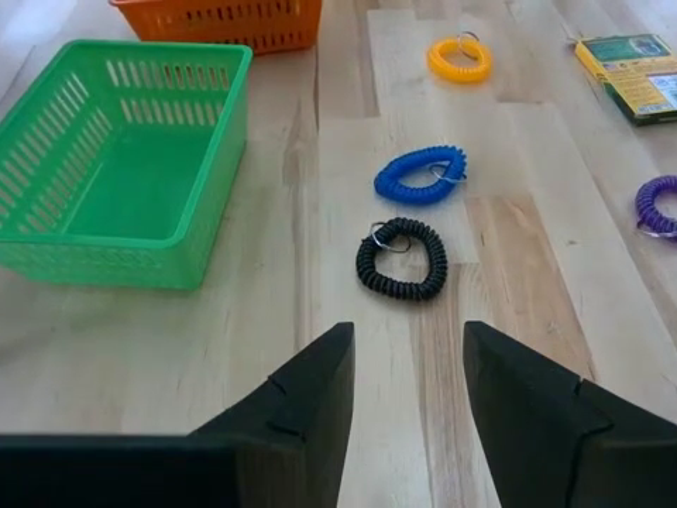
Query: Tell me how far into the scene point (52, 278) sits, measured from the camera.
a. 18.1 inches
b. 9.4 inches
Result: b
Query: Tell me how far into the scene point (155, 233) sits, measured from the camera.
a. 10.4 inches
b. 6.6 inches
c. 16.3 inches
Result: a
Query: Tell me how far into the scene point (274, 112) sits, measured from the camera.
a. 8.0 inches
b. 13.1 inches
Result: b
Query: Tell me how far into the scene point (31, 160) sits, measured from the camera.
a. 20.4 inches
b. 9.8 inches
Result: b
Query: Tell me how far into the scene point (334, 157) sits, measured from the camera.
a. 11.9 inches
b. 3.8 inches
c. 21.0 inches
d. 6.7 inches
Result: a
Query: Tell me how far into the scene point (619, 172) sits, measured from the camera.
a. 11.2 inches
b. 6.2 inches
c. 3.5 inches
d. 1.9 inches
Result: a
